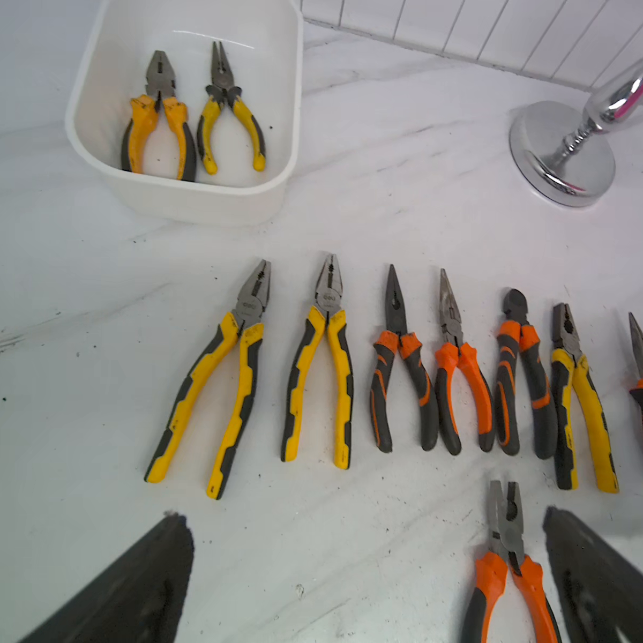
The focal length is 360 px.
fingers to the yellow-and-black pliers at column 224, row 92 how far
A rough figure will do. Tell me briefly. Roughly 404 mm.
The gripper needs to line up with the white storage box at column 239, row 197; what side-to-side move does that take? A rough figure will do. Tell me briefly. For the white storage box: 91 mm left.
